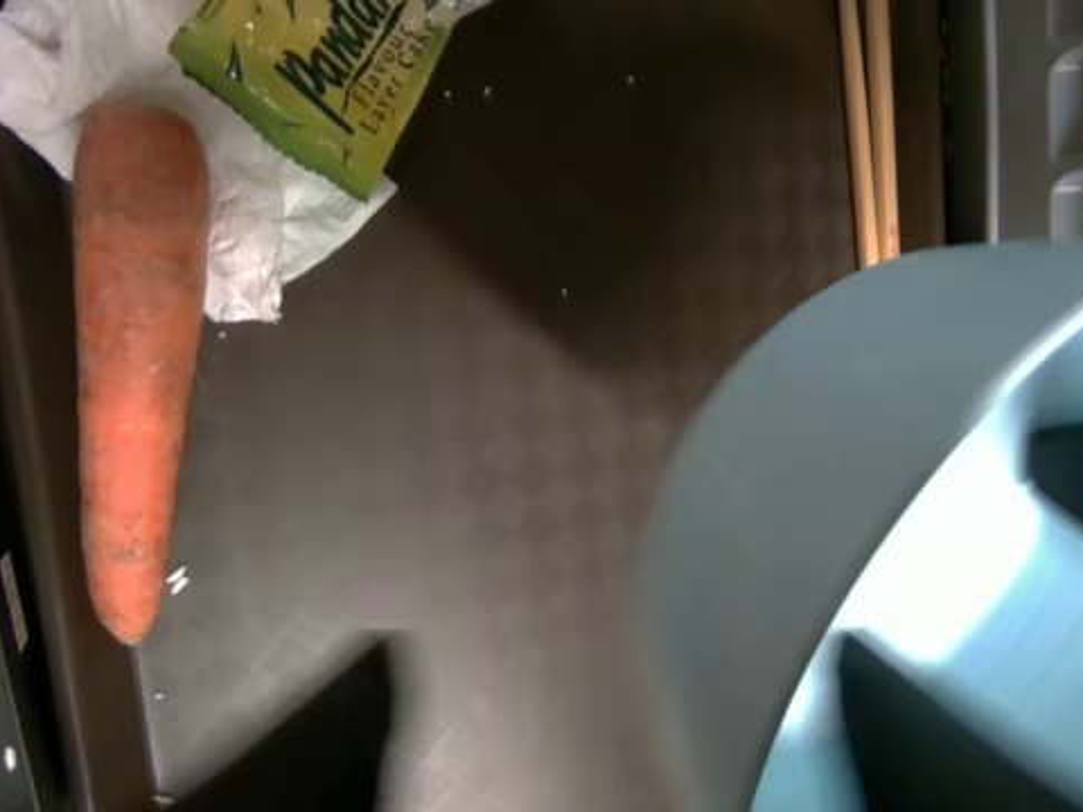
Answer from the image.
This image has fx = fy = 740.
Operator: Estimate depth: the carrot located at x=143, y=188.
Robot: Roughly 169 mm.
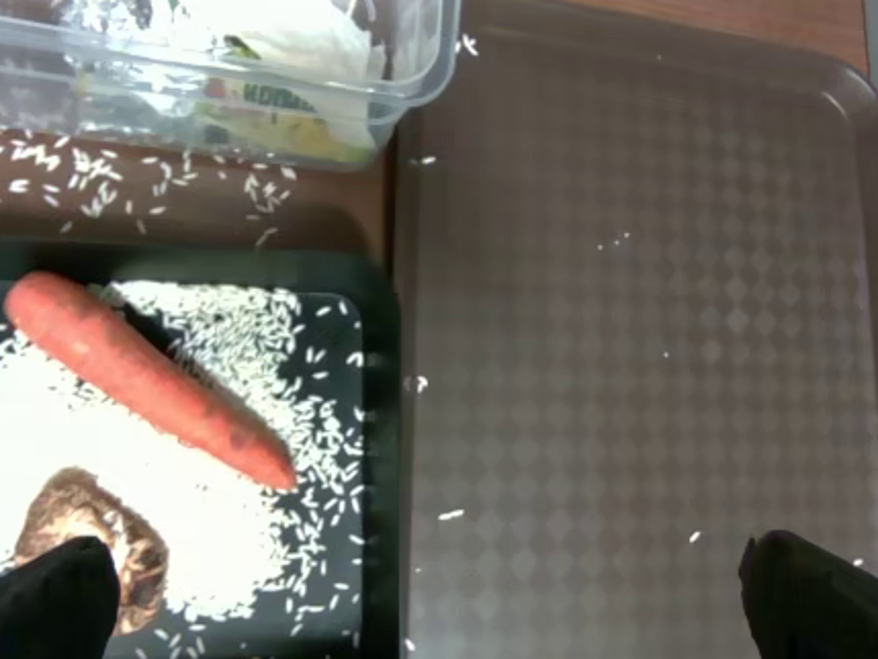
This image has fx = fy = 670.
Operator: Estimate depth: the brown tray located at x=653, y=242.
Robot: Roughly 355 mm.
